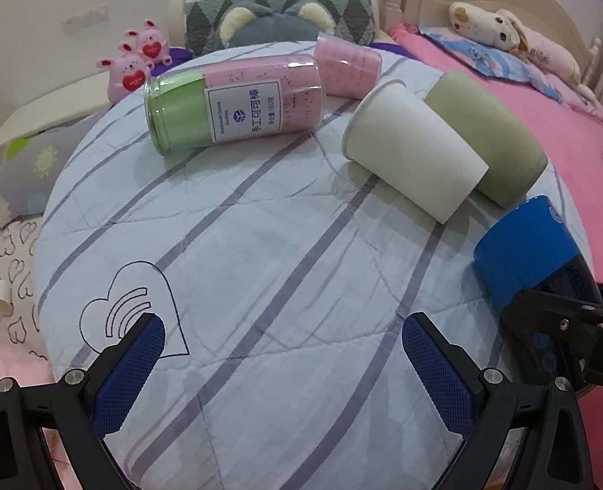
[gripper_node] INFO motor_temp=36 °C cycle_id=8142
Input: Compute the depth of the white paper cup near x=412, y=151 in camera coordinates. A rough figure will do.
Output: about 161 millimeters
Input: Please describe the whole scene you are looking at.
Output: I see a round surface covered in pale quilted fabric with dark stripes and a heart design, with several cups and a labelled pink and green jar lying on it. Black gripper fingers with blue pads reach in from the bottom. Behind it are pink bedding and some plush toys.
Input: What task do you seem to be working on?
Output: Probably picking up or sorting cups.
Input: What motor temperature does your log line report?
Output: The log line reports a motor temperature of 36 °C.
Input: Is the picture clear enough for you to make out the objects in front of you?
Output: Yes, the objects are clear enough to make out, though the indoor light is a little soft.
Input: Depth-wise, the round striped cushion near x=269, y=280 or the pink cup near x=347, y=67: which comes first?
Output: the round striped cushion
